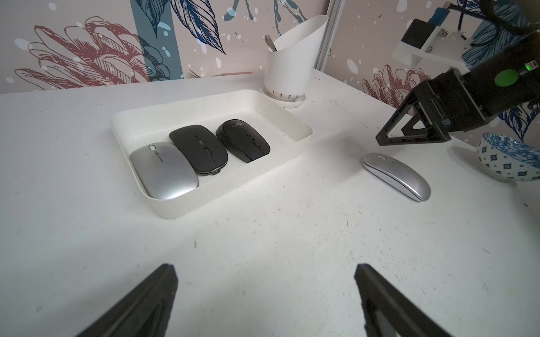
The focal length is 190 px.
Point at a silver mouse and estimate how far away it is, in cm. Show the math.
Location: (387, 167)
Edge pixels: (391, 185), (405, 164)
Size in the image = √((405 − 391)² + (185 − 164)²) = 25 px
Actual size ≈ 4.5 cm
Distance from the camera = focal length × actual size ÷ size in the image = 190 × 4.5 ÷ 25 = 34.2 cm
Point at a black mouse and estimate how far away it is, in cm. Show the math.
Location: (240, 138)
Edge pixels: (231, 152), (254, 129)
Size in the image = √((254 − 231)² + (152 − 129)²) = 33 px
Actual size ≈ 5.7 cm
Distance from the camera = focal length × actual size ÷ size in the image = 190 × 5.7 ÷ 33 = 32.8 cm
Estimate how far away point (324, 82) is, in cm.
67.4
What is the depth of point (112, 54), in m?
0.431
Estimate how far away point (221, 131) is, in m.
0.315
